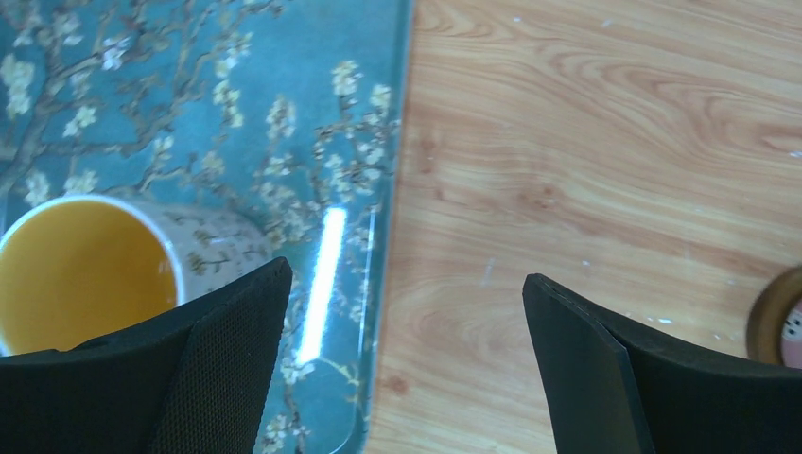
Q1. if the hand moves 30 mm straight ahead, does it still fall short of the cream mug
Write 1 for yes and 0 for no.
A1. 1

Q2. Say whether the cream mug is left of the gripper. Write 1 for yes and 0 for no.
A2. 1

